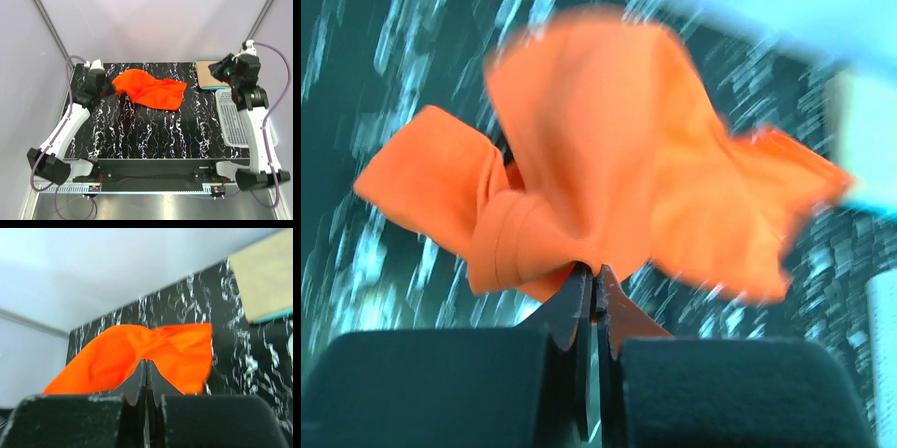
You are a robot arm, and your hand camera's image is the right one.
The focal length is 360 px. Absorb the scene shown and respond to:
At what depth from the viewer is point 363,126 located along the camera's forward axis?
1.172 ft

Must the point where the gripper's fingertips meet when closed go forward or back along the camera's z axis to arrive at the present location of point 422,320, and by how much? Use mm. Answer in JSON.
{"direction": "forward", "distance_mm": 206}

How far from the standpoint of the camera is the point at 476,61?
1.330 feet

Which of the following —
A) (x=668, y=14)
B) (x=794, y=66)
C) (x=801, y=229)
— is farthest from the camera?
(x=794, y=66)

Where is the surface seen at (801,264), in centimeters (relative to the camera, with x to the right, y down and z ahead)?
(30.1, 5.5, 53.9)

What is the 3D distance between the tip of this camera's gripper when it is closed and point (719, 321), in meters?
0.378

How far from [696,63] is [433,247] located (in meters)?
0.427

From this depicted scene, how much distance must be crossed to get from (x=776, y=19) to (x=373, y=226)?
0.609 metres

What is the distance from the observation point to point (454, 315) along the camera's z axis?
1.199 ft

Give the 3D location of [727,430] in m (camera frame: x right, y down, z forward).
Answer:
(0.011, 0.018, 0.032)

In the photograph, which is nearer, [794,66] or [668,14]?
[668,14]

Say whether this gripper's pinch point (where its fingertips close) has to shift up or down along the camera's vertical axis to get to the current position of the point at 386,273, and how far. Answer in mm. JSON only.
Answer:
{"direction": "down", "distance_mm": 26}

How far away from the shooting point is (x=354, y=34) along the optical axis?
365 millimetres

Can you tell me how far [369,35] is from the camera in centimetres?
36.9

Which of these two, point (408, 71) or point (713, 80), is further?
point (713, 80)

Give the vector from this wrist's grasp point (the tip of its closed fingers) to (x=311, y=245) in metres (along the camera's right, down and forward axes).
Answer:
(-0.264, -0.003, 0.181)

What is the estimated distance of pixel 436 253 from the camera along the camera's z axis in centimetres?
36.6

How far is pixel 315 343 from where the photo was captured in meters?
0.033

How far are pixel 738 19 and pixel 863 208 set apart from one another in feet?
1.205

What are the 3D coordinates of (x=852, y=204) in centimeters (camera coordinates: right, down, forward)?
(39.8, -3.6, 56.9)

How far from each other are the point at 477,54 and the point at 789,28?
472 millimetres

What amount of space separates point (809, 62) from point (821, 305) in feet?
1.306

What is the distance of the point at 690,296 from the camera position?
1.527ft

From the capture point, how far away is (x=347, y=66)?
1.178ft

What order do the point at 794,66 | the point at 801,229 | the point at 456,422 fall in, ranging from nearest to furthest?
the point at 456,422
the point at 801,229
the point at 794,66

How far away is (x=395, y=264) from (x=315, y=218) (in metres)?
0.081

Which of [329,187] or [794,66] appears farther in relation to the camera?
[794,66]
